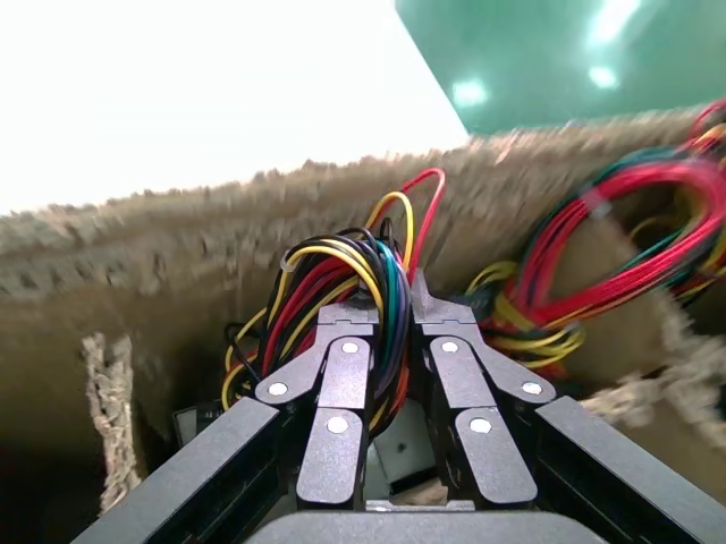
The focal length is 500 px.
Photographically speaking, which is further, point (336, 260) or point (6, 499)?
point (6, 499)

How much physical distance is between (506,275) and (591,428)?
14.1 centimetres

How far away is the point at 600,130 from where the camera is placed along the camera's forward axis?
0.192 metres

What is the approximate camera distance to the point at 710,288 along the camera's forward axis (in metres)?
0.212

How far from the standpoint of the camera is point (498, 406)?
10.0 centimetres

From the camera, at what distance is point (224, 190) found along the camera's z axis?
153mm

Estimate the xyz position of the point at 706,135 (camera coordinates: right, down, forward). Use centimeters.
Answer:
(13.1, -5.2, 18.8)

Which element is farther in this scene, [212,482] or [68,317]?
[68,317]

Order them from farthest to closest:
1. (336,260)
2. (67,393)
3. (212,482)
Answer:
(67,393) > (336,260) > (212,482)

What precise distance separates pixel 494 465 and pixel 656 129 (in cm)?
17.5

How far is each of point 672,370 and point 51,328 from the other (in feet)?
0.694

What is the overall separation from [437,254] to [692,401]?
0.341ft

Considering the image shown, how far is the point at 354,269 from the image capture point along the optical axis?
0.140 meters

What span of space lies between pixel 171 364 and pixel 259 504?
0.130 m

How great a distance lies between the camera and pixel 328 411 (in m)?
0.091

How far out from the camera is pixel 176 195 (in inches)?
5.84

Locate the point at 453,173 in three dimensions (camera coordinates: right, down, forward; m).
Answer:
(0.032, -0.035, 0.177)

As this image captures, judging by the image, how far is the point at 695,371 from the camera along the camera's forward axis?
17.2 cm

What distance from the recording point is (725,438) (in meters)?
0.153

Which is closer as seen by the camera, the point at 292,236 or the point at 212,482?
the point at 212,482

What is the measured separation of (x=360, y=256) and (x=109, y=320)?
92mm

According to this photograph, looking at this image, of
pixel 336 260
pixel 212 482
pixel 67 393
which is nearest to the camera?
pixel 212 482

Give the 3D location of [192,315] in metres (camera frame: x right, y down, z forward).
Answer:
(-0.064, 0.016, 0.184)
